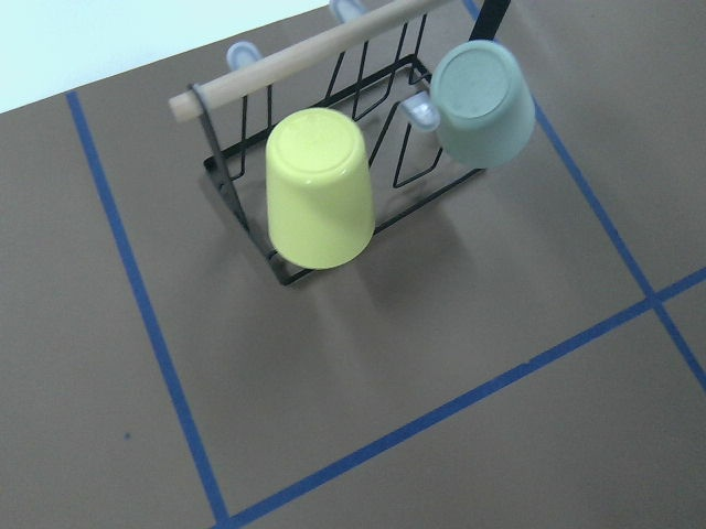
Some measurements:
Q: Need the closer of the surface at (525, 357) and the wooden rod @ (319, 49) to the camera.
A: wooden rod @ (319, 49)
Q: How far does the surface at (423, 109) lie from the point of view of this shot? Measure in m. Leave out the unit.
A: 0.323
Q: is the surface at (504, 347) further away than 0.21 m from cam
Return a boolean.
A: True
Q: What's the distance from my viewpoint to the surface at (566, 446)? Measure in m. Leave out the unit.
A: 0.419
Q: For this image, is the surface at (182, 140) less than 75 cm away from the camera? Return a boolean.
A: True
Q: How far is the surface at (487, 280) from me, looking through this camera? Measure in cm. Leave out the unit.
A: 45.5
